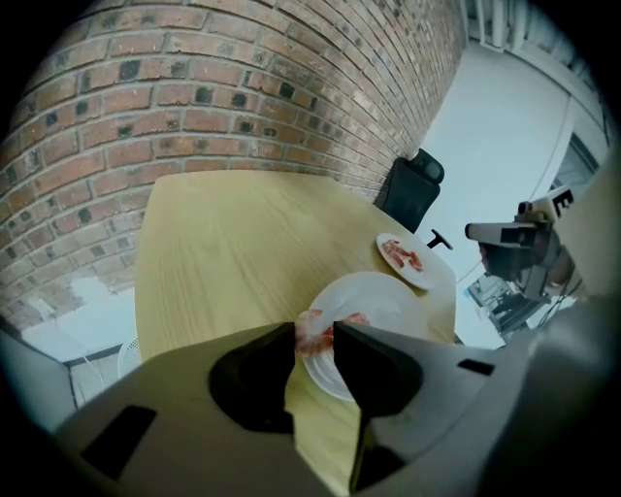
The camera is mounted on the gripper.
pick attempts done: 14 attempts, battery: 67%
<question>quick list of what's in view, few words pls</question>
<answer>table, plates, pinkish pieces, chair, brick wall, gripper</answer>
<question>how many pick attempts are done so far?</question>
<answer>14 pick attempts are done so far.</answer>
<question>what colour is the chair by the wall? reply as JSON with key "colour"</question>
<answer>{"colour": "black"}</answer>
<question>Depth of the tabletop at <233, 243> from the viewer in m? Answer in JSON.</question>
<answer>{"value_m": 0.17}</answer>
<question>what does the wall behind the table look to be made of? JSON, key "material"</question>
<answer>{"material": "brick"}</answer>
